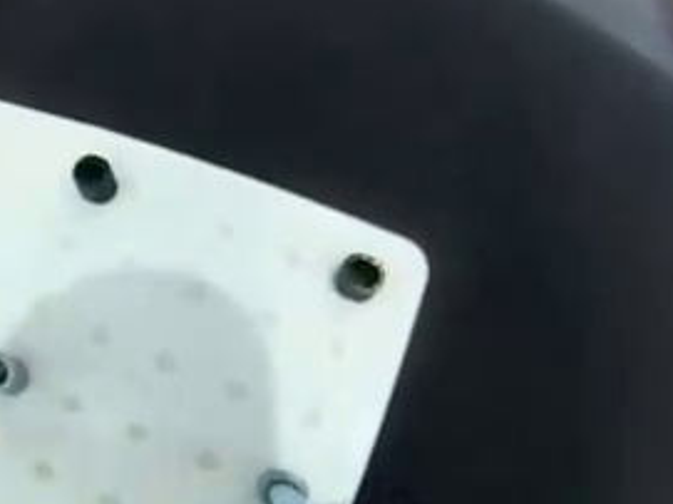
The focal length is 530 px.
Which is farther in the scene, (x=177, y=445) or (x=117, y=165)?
(x=117, y=165)

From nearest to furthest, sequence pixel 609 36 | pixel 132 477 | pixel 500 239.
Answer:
1. pixel 132 477
2. pixel 500 239
3. pixel 609 36

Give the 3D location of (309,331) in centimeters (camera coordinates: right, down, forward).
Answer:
(-0.7, 2.1, 14.1)

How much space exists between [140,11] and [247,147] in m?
0.077

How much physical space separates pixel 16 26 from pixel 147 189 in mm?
103

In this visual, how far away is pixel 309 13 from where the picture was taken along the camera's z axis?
192 mm

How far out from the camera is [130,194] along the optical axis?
0.144m

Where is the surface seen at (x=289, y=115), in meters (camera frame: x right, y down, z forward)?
(-0.015, -0.046, 0.172)

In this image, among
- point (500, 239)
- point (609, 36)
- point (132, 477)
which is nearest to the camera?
point (132, 477)

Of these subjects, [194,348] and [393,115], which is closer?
[194,348]

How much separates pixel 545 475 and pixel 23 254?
0.173 meters

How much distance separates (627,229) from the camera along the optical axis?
0.623ft

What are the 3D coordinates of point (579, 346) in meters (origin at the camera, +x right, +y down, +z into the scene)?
(0.085, 0.029, 0.166)

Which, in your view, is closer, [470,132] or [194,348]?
[194,348]

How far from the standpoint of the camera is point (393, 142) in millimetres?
177

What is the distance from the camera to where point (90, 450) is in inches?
4.63

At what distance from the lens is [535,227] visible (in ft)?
0.585

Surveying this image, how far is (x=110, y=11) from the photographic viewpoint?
0.576 ft

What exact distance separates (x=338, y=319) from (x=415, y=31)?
12.7 centimetres

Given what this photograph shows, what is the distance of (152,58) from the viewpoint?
17.0 cm

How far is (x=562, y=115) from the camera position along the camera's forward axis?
0.203 m

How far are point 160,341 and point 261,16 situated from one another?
129mm

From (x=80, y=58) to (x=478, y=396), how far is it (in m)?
0.176
